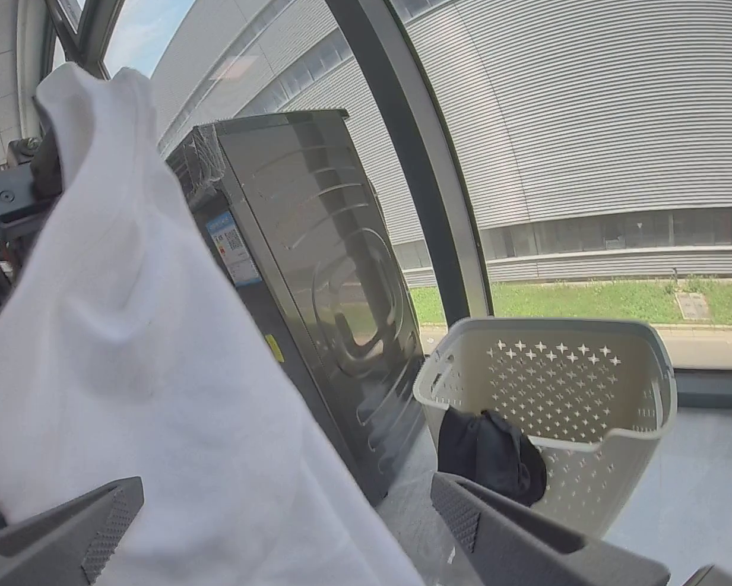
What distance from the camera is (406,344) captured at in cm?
77.7

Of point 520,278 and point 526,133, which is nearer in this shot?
point 526,133

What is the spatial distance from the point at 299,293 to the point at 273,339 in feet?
0.300

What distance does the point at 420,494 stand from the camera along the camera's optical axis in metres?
0.686

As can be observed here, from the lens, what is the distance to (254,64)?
2.695ft

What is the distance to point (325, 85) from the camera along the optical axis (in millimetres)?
777

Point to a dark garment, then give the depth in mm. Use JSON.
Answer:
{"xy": [488, 452], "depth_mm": 375}

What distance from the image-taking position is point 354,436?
1.901ft

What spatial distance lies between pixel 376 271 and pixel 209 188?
39.1 centimetres

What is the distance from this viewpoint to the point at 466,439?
1.367 feet

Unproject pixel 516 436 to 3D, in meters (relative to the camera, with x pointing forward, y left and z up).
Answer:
(0.365, -0.200, -0.175)

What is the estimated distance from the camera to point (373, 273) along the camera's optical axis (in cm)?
66.3

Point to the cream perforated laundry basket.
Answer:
[622,368]

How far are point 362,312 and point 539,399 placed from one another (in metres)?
0.435

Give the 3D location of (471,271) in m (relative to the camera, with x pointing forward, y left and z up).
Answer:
(0.782, -0.265, 0.055)

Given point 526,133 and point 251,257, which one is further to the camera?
point 526,133

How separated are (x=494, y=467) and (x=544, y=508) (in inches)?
8.36

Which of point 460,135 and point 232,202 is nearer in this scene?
point 232,202

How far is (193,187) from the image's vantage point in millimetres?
388

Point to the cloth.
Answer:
[156, 368]
